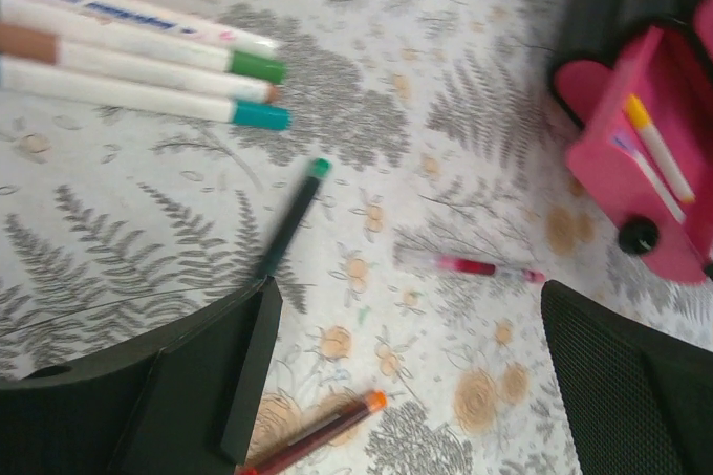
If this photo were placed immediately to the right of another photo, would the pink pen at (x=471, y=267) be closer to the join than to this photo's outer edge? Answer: no
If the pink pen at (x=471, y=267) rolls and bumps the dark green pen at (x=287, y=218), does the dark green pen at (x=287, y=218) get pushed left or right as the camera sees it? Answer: left
